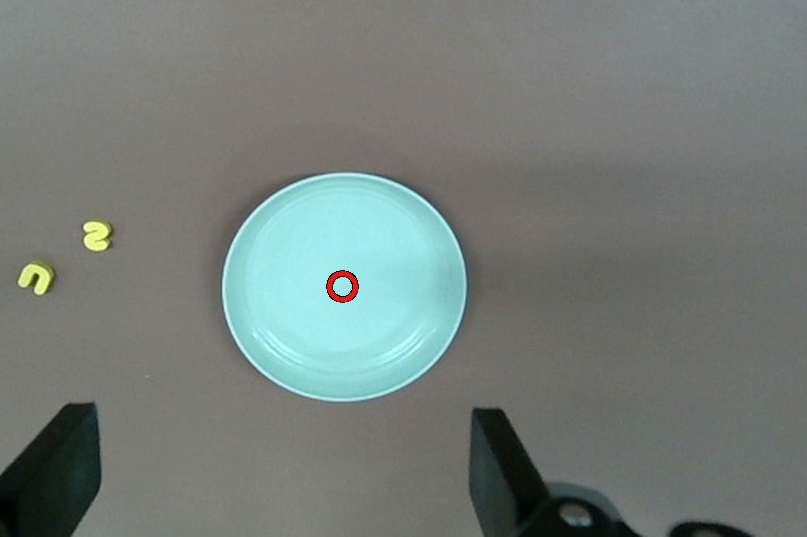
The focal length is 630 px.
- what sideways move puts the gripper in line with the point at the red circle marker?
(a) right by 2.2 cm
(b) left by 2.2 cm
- (a)
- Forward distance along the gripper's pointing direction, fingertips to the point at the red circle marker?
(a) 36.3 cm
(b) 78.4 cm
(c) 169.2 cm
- (a)
